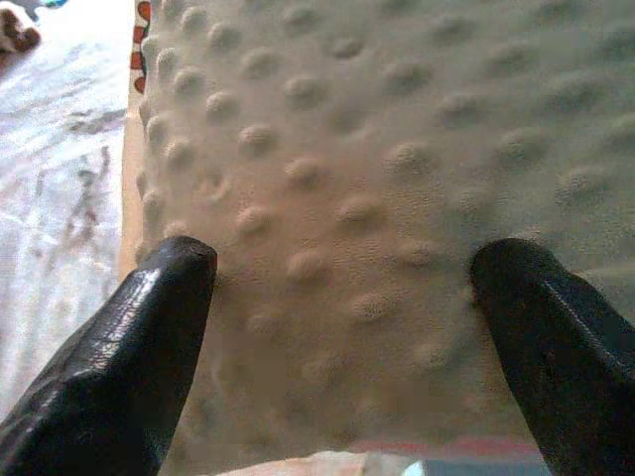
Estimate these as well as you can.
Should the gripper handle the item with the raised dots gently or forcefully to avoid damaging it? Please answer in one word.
Gently

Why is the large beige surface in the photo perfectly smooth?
It is not smooth; it is bumpy.

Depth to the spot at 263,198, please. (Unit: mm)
106

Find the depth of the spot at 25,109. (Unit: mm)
965

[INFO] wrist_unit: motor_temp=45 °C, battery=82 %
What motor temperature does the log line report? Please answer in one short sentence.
The log line reports a motor temperature of 45 °C.

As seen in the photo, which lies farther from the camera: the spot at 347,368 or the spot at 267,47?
spot at 267,47

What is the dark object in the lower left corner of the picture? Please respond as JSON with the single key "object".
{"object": "gripper finger"}

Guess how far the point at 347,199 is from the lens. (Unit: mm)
102

